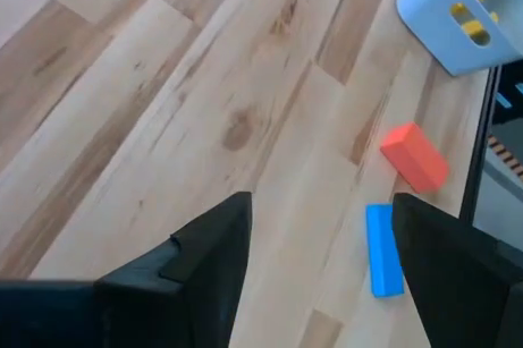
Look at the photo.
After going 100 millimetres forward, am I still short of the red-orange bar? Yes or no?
yes
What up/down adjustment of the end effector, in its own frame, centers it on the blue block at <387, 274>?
150 millimetres down
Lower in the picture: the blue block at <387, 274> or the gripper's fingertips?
the blue block at <387, 274>
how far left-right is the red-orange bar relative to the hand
93 millimetres right
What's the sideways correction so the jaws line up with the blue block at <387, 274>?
66 millimetres right
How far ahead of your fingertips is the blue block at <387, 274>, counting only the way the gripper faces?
about 156 millimetres
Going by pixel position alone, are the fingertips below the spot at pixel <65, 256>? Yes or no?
no
